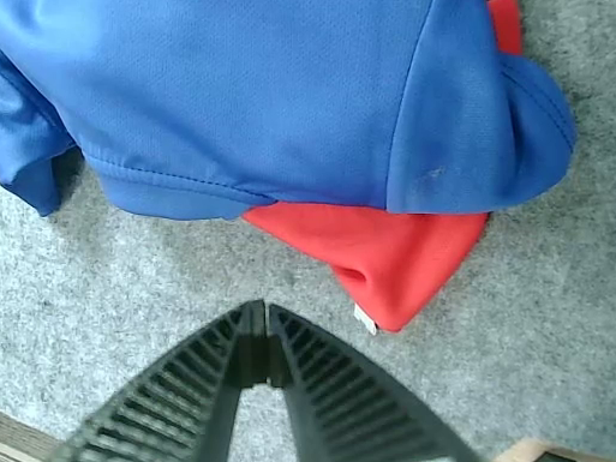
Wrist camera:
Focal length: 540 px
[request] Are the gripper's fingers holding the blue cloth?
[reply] No, the gripper isn't holding the blue cloth.
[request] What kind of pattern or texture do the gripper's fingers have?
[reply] Parallel ridges
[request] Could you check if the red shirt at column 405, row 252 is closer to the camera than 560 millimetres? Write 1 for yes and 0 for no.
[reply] 1
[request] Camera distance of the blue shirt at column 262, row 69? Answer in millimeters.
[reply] approximately 197 millimetres
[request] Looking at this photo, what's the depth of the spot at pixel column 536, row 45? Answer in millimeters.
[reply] approximately 240 millimetres
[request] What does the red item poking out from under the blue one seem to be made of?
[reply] Soft fabric
